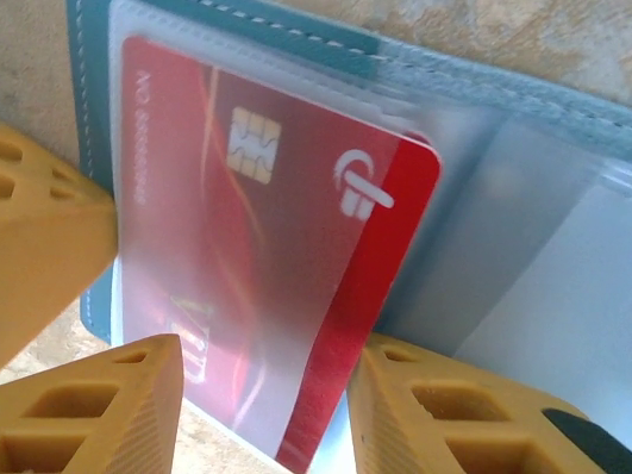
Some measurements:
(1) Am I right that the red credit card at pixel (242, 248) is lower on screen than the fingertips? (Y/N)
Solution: N
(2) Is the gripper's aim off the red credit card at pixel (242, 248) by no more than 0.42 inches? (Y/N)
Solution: N
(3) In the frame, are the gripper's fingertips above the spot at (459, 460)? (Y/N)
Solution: Y
